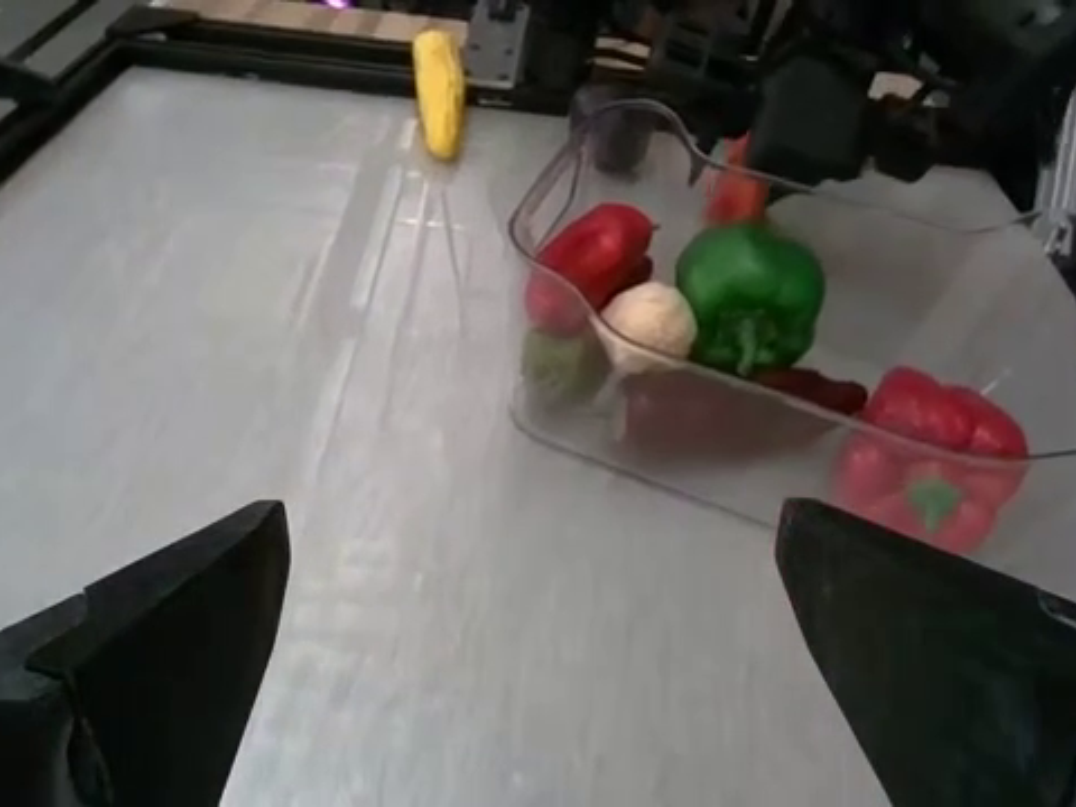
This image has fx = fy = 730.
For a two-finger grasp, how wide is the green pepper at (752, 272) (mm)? About 62 mm
